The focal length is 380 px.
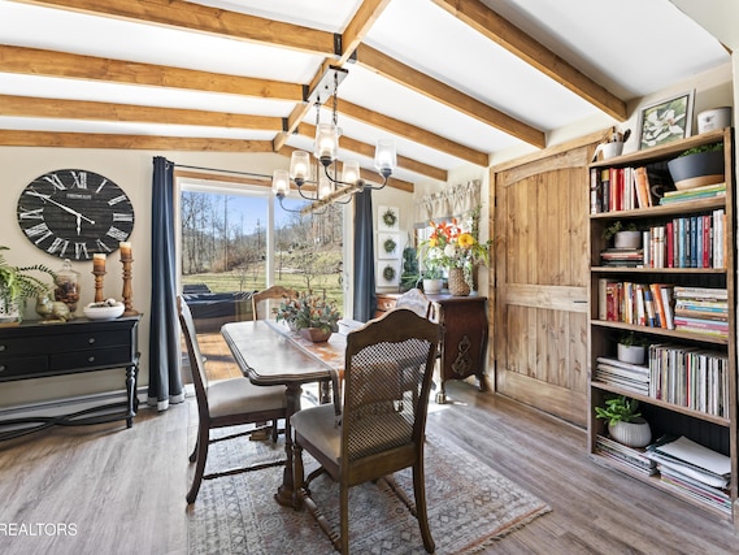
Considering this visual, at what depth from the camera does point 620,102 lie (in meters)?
2.54

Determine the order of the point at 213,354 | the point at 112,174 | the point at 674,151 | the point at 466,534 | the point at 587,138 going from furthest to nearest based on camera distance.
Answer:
the point at 213,354 > the point at 112,174 > the point at 587,138 > the point at 674,151 > the point at 466,534

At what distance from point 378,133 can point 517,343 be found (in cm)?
234

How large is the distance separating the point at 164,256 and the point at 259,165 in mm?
1337

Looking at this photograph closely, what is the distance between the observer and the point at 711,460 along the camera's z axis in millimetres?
2009

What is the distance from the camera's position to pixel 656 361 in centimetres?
217

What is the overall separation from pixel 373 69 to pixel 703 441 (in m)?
2.98

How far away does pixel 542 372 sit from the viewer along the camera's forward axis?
128 inches

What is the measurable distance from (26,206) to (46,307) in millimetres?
874

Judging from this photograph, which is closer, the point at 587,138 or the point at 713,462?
the point at 713,462

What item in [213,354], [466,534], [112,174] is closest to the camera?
[466,534]

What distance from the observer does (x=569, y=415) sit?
3.01 metres

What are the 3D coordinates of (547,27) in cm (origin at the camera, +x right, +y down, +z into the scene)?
(93, -130, 199)

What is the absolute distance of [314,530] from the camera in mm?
1849

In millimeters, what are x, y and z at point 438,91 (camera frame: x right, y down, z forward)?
(474, -1275, 2626)

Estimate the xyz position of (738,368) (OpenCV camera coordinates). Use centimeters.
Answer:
(175, 43, 179)

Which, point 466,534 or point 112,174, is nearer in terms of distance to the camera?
point 466,534

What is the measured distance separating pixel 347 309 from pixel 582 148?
2844mm

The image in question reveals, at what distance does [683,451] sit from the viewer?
2.12 metres

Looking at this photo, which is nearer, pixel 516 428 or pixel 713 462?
pixel 713 462

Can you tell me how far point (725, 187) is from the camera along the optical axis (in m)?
1.86

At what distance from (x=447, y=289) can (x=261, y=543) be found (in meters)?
3.06

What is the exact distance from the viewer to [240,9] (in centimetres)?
201
